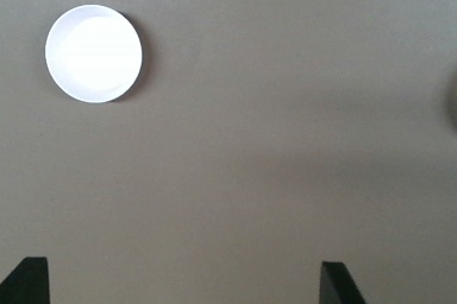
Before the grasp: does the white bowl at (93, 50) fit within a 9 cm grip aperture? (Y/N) N
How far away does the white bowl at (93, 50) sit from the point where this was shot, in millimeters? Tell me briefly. The z-distance from the camera to the white bowl at (93, 50) is 608 mm.
